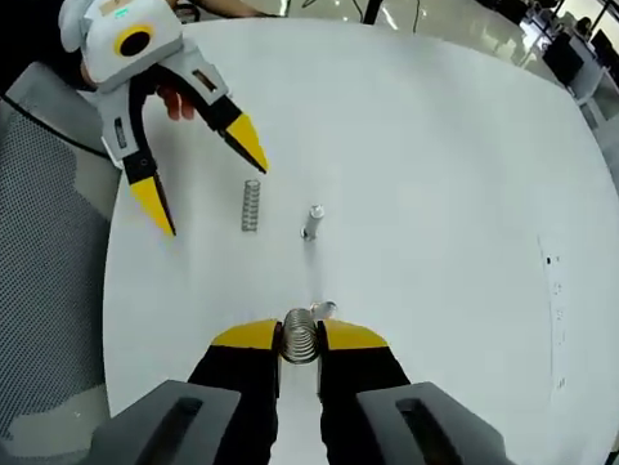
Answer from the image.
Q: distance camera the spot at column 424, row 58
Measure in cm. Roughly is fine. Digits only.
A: 40
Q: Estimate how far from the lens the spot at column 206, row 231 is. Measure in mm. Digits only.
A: 255
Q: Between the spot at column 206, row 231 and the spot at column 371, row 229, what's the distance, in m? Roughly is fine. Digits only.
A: 0.17
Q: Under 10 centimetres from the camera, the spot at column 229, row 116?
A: no
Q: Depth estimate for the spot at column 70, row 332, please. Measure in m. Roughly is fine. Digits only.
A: 0.20
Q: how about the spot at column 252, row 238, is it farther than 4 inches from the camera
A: yes
